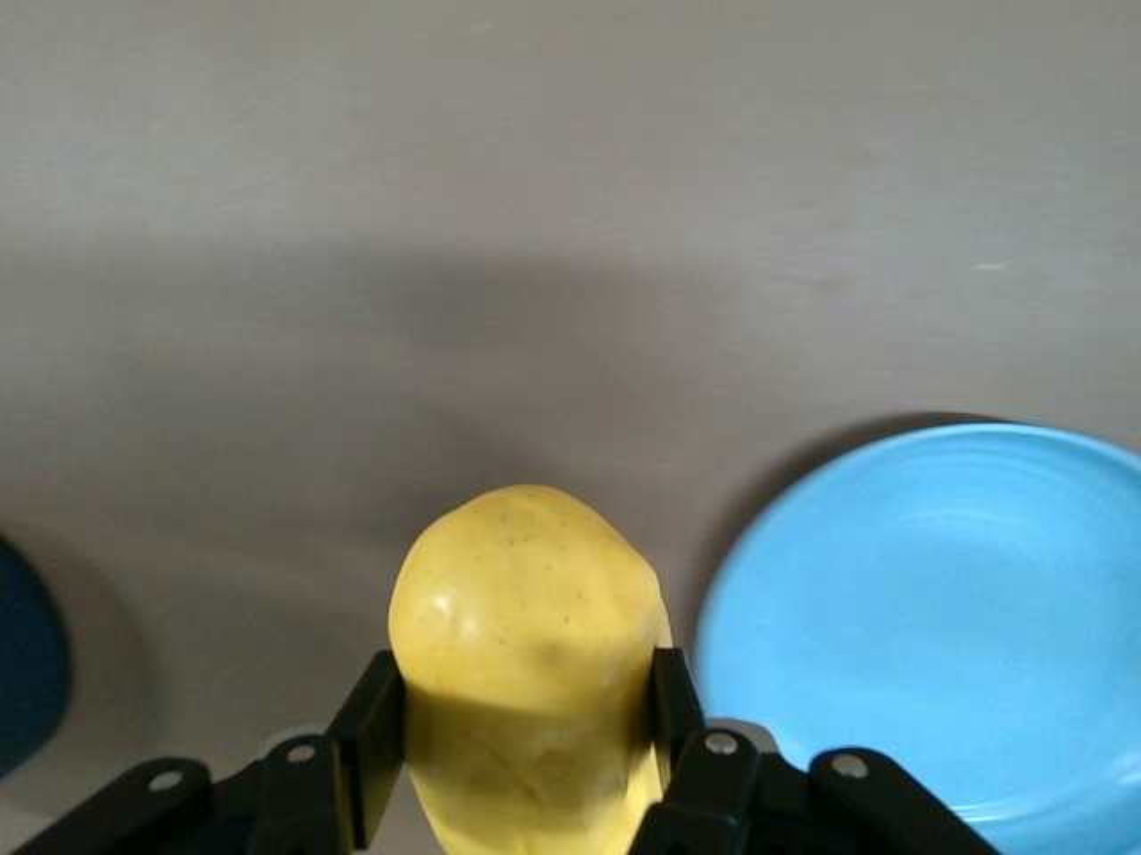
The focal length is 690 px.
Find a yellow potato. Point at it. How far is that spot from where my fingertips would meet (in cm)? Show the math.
Where the fingertips would meet: at (529, 681), depth ~ 16.4 cm
Yellow potato: at (528, 622), depth ~ 12.9 cm
Forward = object depth - fingertip depth = 12.9 - 16.4 = -3.5 cm
Right of the fingertips ~ 0.2 cm
Down from the fingertips ~ -2.4 cm
Straight-line distance = sqrt(forward**2 + right**2 + down**2) = sqrt((-3.5)**2 + 0.2**2 + (-2.4)**2) = 4.2 cm
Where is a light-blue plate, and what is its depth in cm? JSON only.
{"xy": [929, 606], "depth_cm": 27.6}
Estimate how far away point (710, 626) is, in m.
0.276
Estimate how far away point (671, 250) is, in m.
0.271
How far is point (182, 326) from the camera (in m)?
0.309
